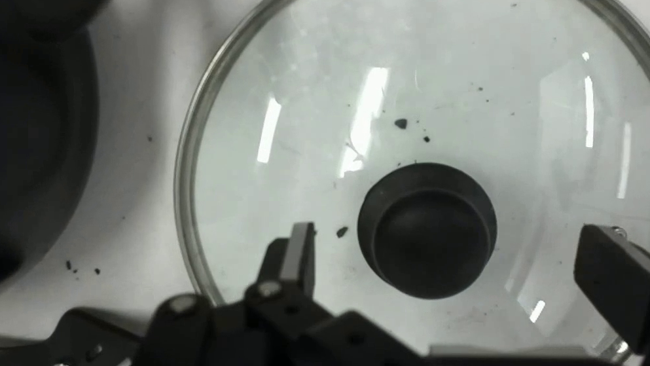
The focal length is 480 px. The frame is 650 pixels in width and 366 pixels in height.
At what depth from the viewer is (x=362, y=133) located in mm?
236

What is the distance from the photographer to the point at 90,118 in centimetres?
22.9

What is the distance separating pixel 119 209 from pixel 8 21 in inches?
4.64

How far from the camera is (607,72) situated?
0.213 metres

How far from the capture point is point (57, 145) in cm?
20.7

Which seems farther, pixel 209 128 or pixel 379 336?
pixel 209 128

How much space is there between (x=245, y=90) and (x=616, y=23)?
0.571ft

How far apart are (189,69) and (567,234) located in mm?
204

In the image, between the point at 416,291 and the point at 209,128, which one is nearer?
the point at 416,291

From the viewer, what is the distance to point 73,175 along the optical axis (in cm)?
22.6

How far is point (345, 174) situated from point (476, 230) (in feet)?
0.240

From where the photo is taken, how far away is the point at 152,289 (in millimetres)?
273

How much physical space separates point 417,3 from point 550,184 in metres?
0.107

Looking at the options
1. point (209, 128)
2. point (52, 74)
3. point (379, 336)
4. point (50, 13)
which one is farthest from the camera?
point (209, 128)

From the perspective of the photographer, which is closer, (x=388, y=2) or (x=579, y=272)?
(x=579, y=272)

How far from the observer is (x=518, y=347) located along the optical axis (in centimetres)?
24.7

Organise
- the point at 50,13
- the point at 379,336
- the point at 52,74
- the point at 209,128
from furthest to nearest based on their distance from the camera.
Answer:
the point at 209,128 > the point at 52,74 > the point at 50,13 > the point at 379,336

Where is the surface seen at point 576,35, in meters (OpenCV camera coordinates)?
(0.114, -0.067, 0.211)

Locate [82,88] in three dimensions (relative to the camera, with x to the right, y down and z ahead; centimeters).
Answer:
(-10.7, -4.2, 21.9)

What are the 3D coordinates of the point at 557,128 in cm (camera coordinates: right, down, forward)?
(11.0, -2.6, 22.1)

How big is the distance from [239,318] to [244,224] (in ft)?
0.478

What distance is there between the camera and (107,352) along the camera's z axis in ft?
0.868

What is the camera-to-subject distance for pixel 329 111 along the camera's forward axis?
9.28 inches
